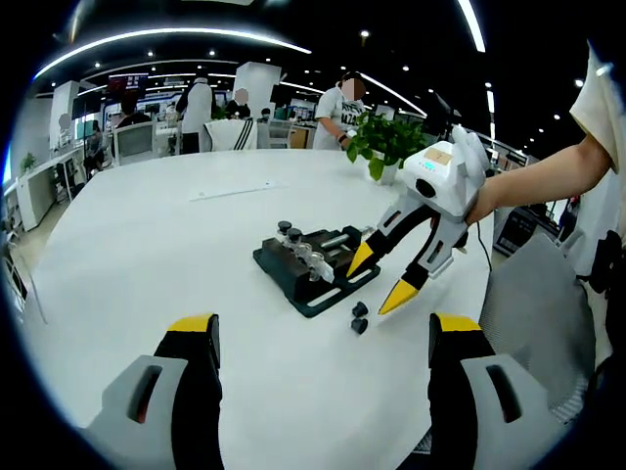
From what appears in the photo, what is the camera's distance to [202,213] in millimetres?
385

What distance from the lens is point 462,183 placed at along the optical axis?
14.8 cm

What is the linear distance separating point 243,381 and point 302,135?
436.9cm

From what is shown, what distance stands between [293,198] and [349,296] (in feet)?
1.087

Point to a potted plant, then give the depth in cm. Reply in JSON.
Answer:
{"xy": [382, 142], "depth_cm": 71.0}

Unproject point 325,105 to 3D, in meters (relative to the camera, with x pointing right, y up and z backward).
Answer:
(0.036, 0.939, -1.385)

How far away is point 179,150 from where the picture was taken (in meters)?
1.790

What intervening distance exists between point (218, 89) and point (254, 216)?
6095 millimetres

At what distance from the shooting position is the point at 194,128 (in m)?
1.654

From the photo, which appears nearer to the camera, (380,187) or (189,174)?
(189,174)

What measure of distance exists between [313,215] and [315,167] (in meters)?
0.471

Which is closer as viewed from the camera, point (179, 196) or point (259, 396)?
point (259, 396)

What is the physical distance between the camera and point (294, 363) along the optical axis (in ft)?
0.551

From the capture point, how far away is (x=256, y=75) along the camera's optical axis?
11.949 feet

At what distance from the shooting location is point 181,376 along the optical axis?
4.6cm

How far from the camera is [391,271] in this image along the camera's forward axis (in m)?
0.323

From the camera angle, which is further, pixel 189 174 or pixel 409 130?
pixel 409 130

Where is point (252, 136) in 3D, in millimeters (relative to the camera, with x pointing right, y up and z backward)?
(-381, 517, -1045)
